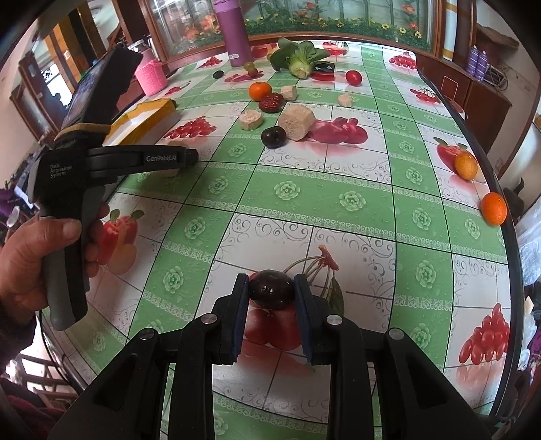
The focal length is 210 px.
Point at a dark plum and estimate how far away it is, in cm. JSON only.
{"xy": [271, 287], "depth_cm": 10.7}
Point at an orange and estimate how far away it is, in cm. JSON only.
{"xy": [260, 89], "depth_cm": 25.8}
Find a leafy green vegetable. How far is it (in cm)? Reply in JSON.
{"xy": [297, 57], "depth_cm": 29.5}
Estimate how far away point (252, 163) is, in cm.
20.7
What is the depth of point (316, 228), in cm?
15.7
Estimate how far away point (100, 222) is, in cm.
12.5
